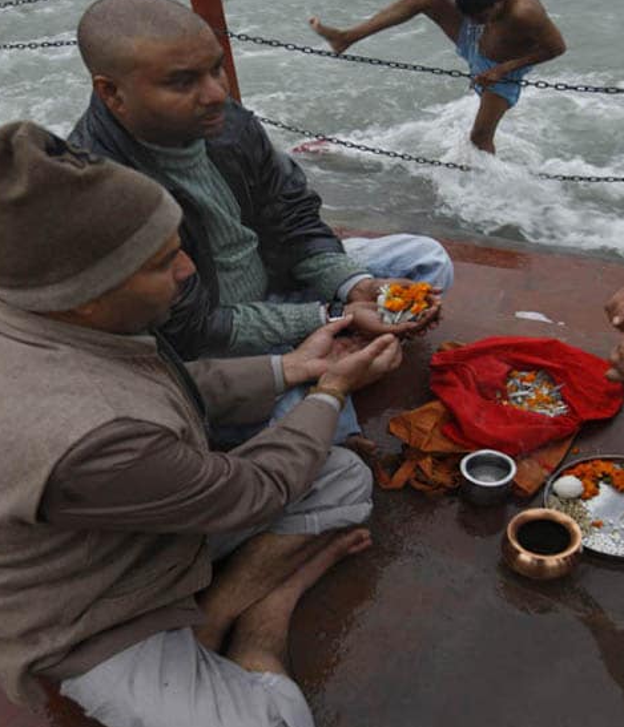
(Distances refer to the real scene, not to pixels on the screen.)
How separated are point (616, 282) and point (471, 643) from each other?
2291mm

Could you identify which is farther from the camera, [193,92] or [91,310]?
[193,92]

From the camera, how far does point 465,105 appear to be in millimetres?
9261

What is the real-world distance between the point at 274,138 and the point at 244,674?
7.59 m

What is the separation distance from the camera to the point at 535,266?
4.37 metres

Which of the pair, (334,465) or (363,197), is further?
(363,197)

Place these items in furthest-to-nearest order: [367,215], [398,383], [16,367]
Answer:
[367,215] → [398,383] → [16,367]

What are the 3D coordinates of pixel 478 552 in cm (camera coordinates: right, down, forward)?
(56, 64, 285)

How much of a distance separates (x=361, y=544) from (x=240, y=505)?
805mm

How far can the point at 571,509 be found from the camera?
290cm

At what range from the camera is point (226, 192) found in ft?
10.8

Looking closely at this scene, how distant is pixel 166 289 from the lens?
2036 millimetres

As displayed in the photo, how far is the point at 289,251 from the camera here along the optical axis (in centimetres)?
362

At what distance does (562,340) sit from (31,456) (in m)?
2.56

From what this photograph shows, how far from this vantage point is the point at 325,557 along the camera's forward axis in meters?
2.77

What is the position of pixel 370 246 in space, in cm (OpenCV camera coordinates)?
(26, -53, 376)

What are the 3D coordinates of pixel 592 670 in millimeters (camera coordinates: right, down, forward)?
(816, 893, 2443)

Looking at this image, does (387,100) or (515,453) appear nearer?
(515,453)

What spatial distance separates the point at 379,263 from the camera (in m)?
3.71

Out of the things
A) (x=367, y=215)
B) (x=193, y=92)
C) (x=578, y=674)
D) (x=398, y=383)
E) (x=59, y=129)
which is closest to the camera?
(x=578, y=674)

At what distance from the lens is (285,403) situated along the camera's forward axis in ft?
10.0

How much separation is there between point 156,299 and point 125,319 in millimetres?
87

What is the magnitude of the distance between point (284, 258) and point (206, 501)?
1.78 meters
